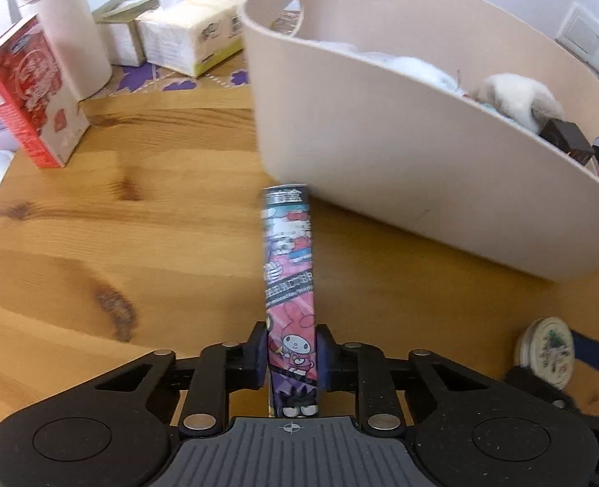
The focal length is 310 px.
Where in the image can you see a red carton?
[29, 94]

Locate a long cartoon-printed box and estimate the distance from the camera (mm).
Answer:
(289, 249), 142 mm

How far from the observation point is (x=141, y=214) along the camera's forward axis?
0.658ft

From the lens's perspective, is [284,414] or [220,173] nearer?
[284,414]

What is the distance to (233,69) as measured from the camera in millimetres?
272

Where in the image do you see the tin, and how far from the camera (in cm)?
(547, 352), 13.8 cm

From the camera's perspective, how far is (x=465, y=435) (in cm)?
5.0

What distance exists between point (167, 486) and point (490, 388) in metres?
0.08

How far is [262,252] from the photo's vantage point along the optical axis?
7.81 inches

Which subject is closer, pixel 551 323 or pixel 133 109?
pixel 551 323

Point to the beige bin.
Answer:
(419, 170)

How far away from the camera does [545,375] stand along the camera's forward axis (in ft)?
0.43

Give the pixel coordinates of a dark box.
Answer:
(565,140)

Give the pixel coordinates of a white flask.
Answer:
(71,31)

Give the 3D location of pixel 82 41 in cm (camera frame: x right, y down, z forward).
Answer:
(-18.1, -17.7, 17.1)

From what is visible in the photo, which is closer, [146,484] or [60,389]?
[146,484]

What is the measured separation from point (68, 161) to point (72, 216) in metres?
0.06

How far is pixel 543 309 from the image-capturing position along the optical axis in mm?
179

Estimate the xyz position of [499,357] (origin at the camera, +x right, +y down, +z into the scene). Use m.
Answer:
(0.133, 0.072, 0.164)

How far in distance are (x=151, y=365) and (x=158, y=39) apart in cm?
28.5

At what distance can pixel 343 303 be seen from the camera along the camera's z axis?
174 mm

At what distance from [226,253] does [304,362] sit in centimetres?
9.8

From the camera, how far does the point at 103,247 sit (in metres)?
0.19
